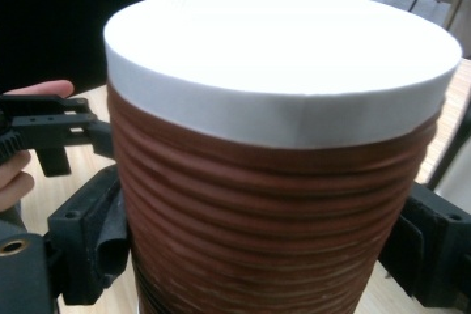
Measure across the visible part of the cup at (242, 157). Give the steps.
True size ≈ 5.6 cm
Opposite edges: (117, 157), (423, 157)
Size in the image = 423 - 117 = 306 px
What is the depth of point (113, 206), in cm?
7.7
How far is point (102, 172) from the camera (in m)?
0.09
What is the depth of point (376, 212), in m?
0.05
